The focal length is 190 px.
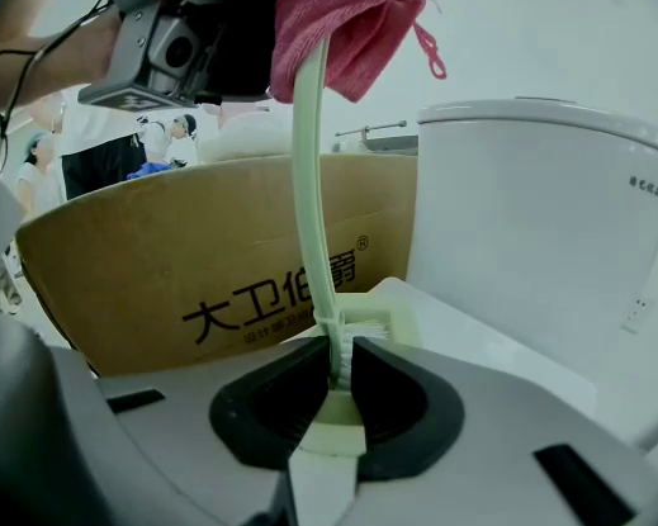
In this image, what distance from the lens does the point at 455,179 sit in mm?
223

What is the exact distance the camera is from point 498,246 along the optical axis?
0.656 feet

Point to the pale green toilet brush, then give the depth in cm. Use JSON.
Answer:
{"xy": [309, 180], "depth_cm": 8.2}

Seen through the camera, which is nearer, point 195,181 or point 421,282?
point 195,181

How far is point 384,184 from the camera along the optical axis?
0.39 meters

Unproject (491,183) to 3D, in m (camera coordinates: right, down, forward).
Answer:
(0.208, -0.099, 0.184)

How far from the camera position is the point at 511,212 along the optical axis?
0.572 feet

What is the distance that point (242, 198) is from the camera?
25.9 centimetres

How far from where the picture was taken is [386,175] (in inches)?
15.14

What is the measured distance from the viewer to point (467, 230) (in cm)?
23.3

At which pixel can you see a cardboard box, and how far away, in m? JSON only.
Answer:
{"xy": [183, 269], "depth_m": 0.246}

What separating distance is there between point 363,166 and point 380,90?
38.8 centimetres

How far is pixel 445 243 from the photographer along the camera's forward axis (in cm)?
27.0

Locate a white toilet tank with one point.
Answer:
(538, 218)

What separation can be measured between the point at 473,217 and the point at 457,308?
0.15 m

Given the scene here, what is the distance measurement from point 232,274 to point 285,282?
0.314 ft

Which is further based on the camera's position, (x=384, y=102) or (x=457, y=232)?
(x=384, y=102)

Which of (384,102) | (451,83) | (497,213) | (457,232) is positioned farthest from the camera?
(384,102)

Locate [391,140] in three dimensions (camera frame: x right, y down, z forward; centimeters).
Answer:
(19.0, -37.6, 49.8)

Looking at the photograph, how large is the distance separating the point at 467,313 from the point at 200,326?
0.44 metres
